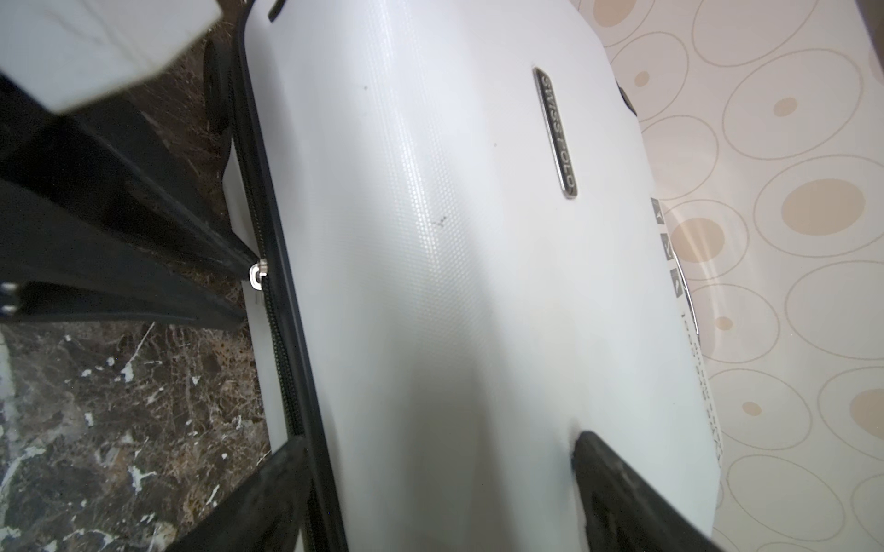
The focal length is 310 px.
- Hand cam up/down from the gripper axis for the small white glossy hard-shell suitcase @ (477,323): Up.
- fingertip-to-small white glossy hard-shell suitcase lateral offset: Right by 1.0 centimetres.
- the small white glossy hard-shell suitcase axial distance ahead of gripper: 1.0 centimetres.
